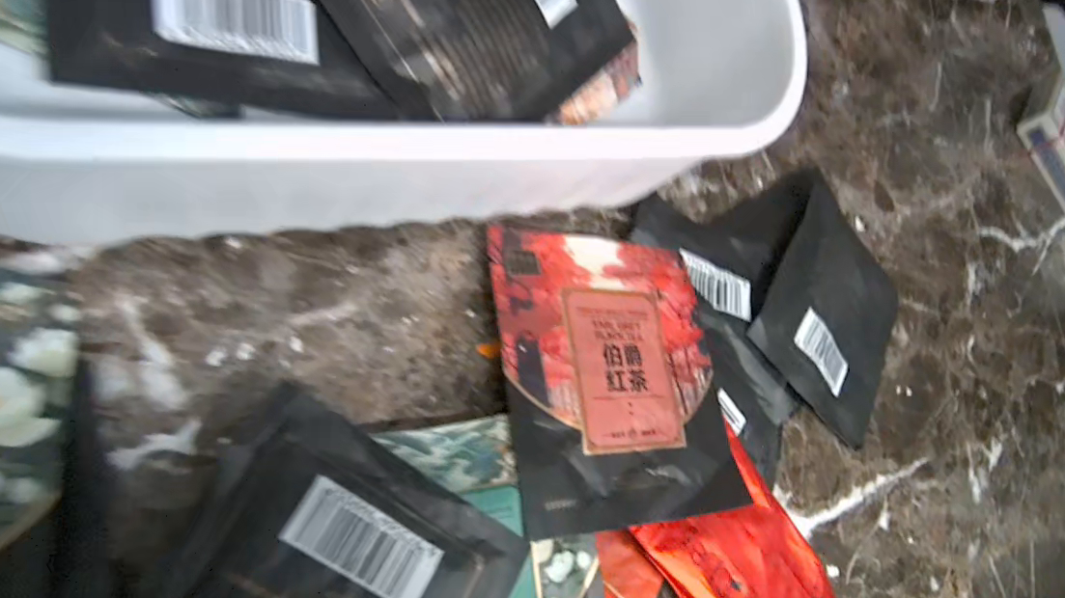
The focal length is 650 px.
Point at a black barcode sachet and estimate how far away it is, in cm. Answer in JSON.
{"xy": [339, 529], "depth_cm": 15.3}
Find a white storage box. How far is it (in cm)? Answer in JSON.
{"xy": [49, 163], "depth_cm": 9.5}
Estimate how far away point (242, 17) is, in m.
0.164
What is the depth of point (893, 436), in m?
0.295
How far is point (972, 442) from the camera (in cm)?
32.8
